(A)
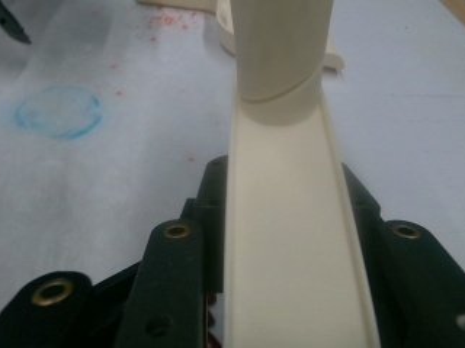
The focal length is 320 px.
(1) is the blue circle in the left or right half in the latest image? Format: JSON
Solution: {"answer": "left"}
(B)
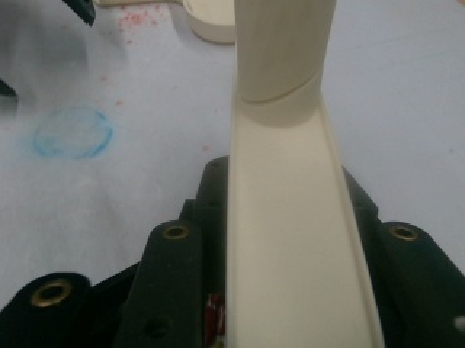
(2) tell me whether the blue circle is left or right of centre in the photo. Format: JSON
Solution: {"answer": "left"}
